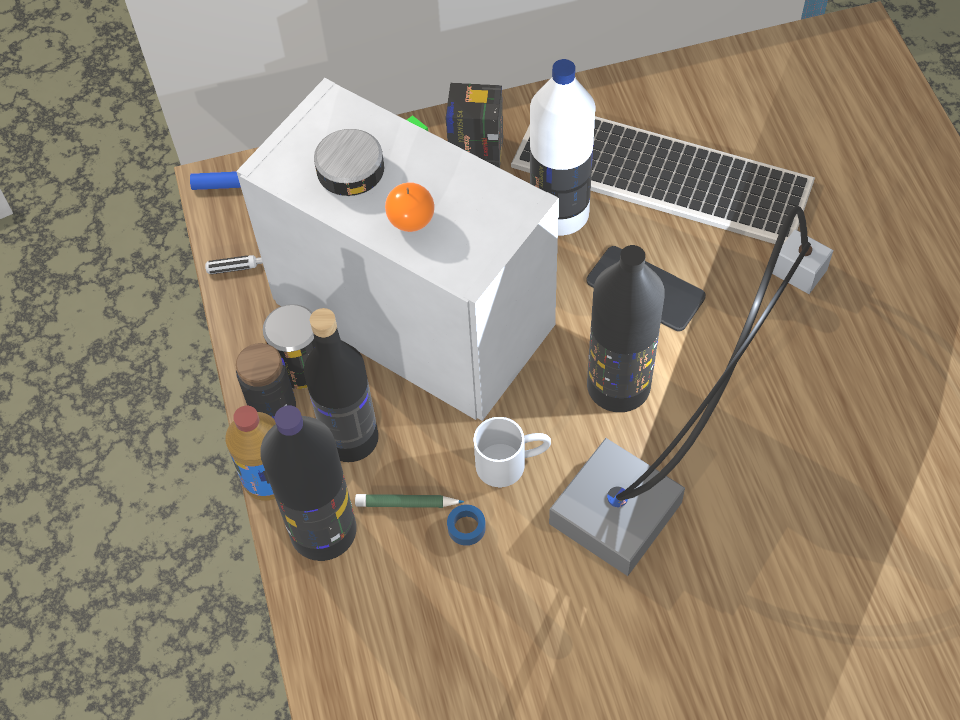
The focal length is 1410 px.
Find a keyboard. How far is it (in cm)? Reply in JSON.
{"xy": [690, 180], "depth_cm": 209.8}
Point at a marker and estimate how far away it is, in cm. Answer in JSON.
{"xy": [404, 501], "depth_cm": 184.8}
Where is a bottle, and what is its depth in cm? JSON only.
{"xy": [340, 389], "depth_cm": 173.3}
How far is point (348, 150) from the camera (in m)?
1.747
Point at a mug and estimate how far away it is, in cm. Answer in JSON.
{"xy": [503, 450], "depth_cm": 189.4}
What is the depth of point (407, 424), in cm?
192.3
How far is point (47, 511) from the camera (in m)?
2.821
